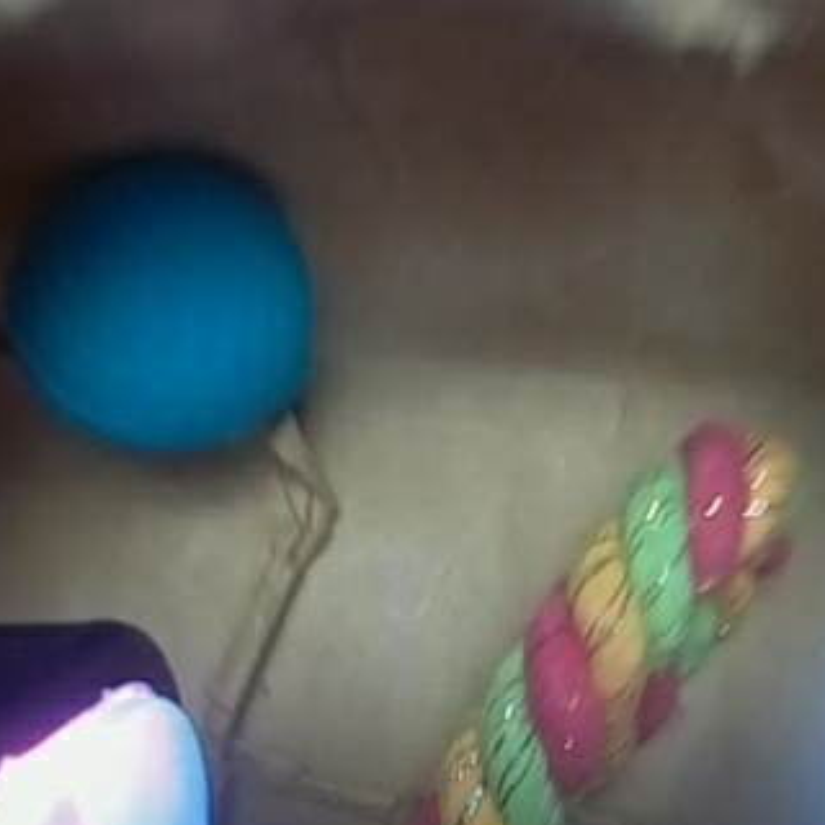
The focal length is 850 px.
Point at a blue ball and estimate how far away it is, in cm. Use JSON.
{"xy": [158, 290], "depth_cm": 10.8}
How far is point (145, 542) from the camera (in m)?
0.133
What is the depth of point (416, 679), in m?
0.131
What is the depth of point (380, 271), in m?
0.135
